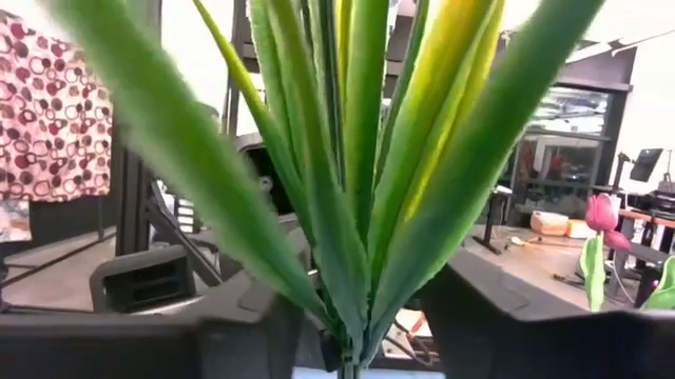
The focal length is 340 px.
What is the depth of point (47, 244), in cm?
293.4
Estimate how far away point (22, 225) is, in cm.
267.3
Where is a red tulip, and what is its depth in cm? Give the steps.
Location: (601, 216)
Opposite edges: (601, 194), (601, 231)
Size in the image = 231 - 194 = 37 px
Physical size: about 4.6 cm
Distance from the camera = focal length * physical size / size in the image = 340 * 4.6 / 37 = 42.3 cm
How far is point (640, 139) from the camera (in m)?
4.236
